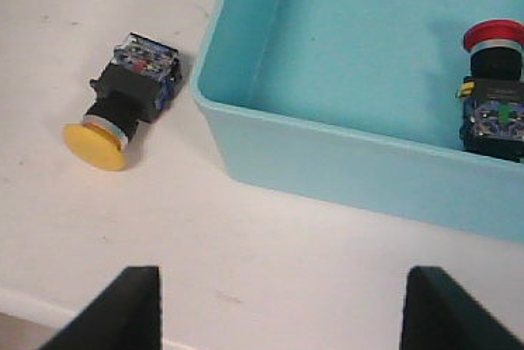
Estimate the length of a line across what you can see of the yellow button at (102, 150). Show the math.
Physical size ≈ 3.8 cm
Endpoints: (64, 128), (125, 163)
Apparent size = √((125 - 64)² + (163 - 128)²) = 70 px
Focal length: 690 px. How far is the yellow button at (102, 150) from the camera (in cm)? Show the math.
Depth = focal length × physical size / apparent size = 690 × 3.8 / 70 = 37.5 cm
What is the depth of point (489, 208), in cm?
35.2
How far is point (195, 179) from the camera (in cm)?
40.9
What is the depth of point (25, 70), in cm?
43.8
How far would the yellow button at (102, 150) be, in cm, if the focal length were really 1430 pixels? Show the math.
Depth = focal length × physical size / apparent size = 1430 × 3.8 / 70 = 77.6 cm
